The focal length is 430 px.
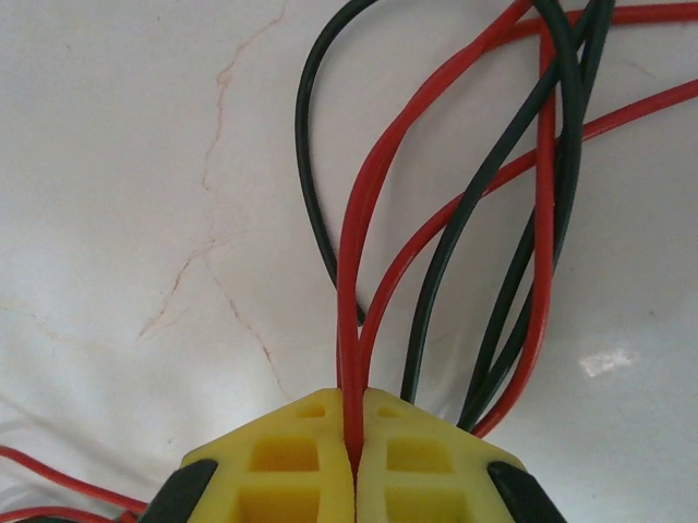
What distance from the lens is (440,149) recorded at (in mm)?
100

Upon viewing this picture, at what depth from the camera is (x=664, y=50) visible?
3.32 inches

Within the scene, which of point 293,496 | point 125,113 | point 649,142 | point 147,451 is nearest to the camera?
point 293,496

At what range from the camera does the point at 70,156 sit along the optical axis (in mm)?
130

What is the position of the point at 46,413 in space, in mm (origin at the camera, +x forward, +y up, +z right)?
(155, -56, -110)

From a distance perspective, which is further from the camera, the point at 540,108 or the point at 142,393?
the point at 142,393

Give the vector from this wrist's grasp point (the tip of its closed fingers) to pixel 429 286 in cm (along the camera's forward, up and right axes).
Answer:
(0.5, 2.8, 1.8)

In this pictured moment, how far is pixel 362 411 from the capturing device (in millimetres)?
73

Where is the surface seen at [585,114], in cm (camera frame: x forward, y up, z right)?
(9.0, 3.1, 5.0)

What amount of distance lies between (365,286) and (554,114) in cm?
5.8

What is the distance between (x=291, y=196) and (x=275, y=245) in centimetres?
1.4

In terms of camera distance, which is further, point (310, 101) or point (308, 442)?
point (310, 101)

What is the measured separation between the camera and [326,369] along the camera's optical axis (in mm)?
119

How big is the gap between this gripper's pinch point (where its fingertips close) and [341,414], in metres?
0.015

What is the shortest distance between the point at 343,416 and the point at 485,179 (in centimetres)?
5.7

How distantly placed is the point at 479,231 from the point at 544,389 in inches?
1.64

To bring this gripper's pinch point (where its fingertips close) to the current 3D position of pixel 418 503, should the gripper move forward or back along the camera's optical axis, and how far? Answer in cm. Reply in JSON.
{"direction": "back", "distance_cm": 3.4}

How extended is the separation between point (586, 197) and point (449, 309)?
40 mm

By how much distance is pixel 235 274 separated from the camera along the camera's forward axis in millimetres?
121

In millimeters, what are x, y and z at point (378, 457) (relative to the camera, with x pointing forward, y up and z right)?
(66, -30, 5)

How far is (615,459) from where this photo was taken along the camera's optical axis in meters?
0.102

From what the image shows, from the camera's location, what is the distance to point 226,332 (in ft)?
0.414

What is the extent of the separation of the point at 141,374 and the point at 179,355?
1.8 cm

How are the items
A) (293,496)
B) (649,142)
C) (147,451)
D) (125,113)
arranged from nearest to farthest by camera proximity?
1. (293,496)
2. (649,142)
3. (125,113)
4. (147,451)

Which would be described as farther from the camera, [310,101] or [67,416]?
[67,416]

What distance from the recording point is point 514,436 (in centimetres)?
10.7

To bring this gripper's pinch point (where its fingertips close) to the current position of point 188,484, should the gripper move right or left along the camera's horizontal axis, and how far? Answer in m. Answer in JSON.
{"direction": "left", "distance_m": 0.023}
